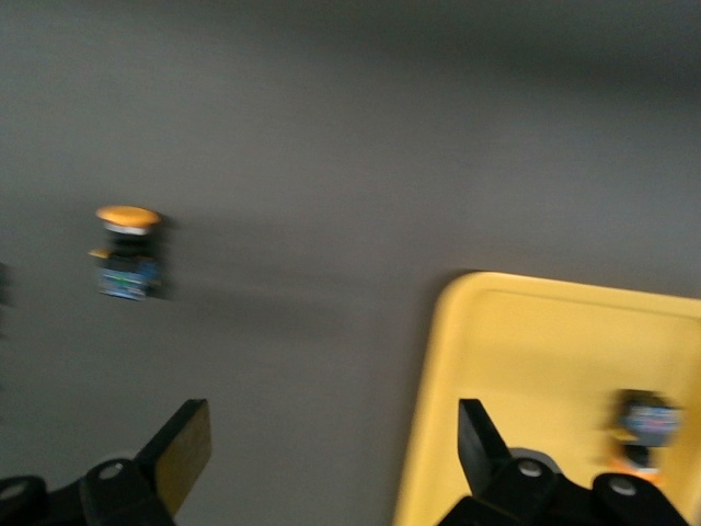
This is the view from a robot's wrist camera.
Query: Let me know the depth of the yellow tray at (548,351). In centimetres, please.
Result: 38.2
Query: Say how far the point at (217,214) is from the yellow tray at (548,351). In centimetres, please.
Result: 32.1
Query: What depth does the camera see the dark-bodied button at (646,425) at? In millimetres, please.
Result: 363
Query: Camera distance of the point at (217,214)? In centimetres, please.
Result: 37.3
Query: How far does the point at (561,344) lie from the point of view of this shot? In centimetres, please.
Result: 38.0
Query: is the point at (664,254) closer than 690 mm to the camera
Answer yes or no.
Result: Yes
